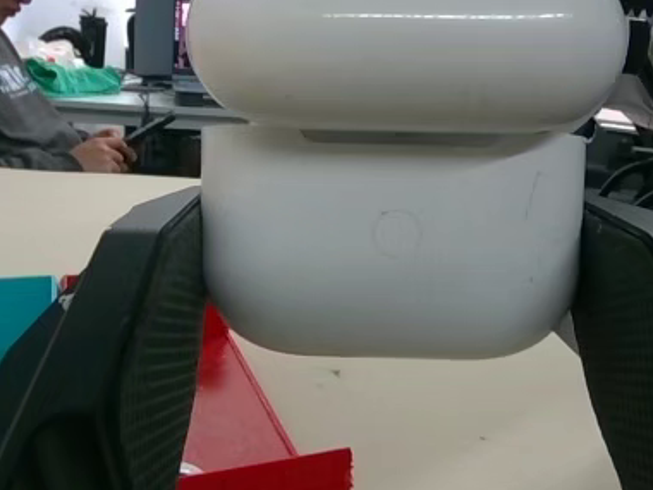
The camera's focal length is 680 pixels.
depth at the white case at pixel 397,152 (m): 0.084
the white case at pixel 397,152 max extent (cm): 4.9
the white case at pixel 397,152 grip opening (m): 0.028
